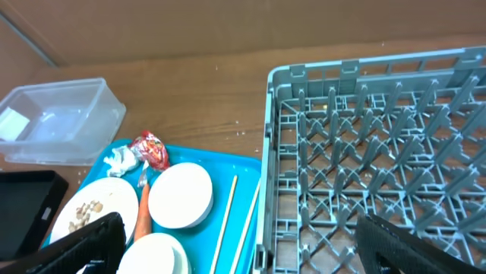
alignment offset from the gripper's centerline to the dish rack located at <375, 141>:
right: 7.7 inches, down: 3.3 inches
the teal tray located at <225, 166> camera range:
19.6 inches
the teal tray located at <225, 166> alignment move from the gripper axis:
left: 1.3 inches, down: 7.5 inches
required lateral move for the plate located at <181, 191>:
left
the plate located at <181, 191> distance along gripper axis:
11.4 inches
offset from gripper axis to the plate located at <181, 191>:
left: 4.3 inches, down: 8.0 inches
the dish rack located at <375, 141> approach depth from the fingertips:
10.0 inches
